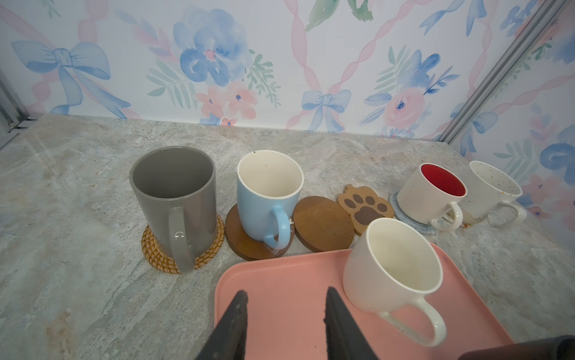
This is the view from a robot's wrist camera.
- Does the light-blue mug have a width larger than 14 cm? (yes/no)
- no
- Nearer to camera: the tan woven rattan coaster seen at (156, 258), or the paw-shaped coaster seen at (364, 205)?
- The tan woven rattan coaster is nearer.
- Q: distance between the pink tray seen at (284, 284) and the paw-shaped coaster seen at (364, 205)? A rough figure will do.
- Straight line: 22 cm.
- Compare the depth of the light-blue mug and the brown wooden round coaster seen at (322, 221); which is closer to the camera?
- Closer: the light-blue mug
